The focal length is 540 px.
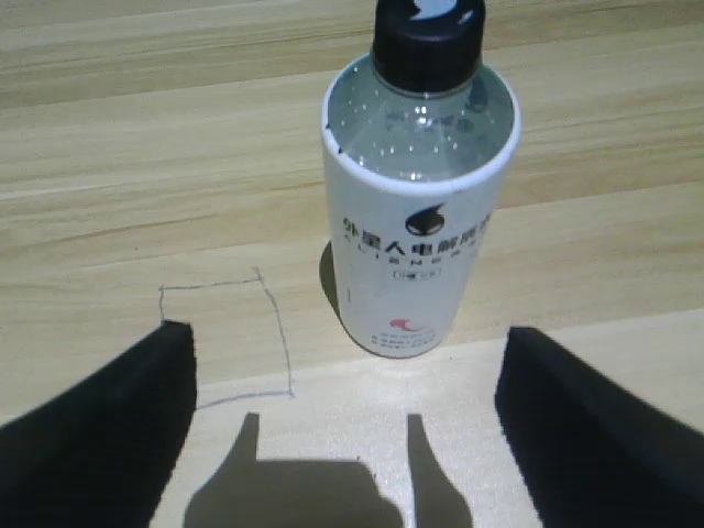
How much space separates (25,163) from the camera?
0.367 m

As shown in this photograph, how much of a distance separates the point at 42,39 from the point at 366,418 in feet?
1.279

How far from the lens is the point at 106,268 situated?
32.4 centimetres

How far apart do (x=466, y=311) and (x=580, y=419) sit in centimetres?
21.7

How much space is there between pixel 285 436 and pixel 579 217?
21.5cm

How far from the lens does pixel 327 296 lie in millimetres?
310

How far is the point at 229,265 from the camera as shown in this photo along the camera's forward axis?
0.322 meters

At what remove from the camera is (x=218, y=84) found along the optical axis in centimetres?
40.2

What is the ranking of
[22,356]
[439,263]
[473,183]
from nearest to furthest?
[473,183] < [439,263] < [22,356]

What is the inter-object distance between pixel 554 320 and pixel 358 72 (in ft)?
0.622

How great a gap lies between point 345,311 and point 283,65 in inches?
8.84

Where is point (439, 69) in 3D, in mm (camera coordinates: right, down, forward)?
(24, -47, 145)

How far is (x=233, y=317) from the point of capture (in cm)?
30.5

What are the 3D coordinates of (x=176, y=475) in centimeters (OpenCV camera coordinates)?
(-8.3, 11.2, 26.3)

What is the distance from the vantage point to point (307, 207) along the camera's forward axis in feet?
1.125

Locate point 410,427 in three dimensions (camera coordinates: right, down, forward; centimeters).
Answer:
(3.0, 9.2, 27.1)

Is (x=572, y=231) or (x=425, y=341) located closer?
(x=425, y=341)

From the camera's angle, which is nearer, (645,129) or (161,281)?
(161,281)

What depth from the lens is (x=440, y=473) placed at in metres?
0.260

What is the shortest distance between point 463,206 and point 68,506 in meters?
0.131

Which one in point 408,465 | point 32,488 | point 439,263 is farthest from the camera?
point 408,465

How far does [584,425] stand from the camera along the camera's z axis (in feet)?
0.284

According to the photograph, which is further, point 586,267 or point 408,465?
point 586,267
